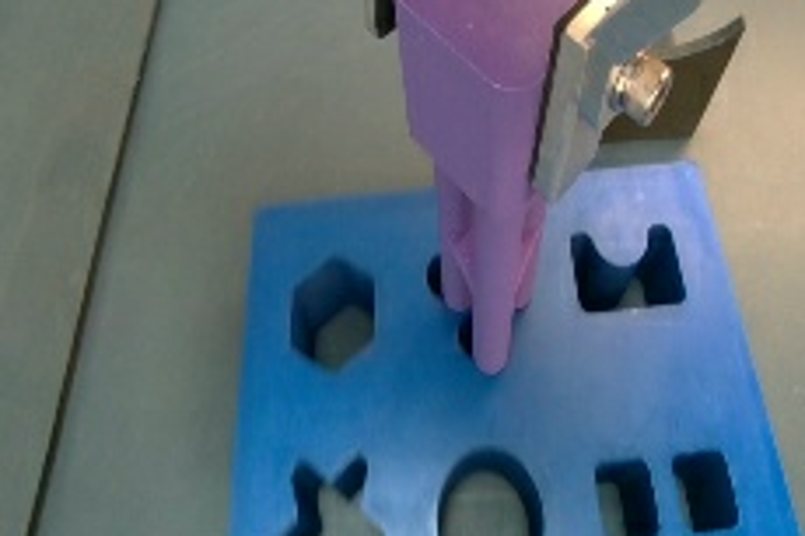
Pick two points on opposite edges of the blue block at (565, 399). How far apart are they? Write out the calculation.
True size: about 22.3 cm
Opposite edges: (243, 399), (761, 399)
Apparent size = 761 - 243 = 518 px
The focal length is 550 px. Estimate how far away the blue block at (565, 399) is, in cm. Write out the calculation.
Depth = focal length * true size / apparent size = 550 * 22.3 / 518 = 23.7 cm
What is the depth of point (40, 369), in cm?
27.9
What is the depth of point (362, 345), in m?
0.293
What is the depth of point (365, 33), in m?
0.382
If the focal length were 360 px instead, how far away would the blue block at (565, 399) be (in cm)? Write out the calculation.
Depth = focal length * true size / apparent size = 360 * 22.3 / 518 = 15.5 cm
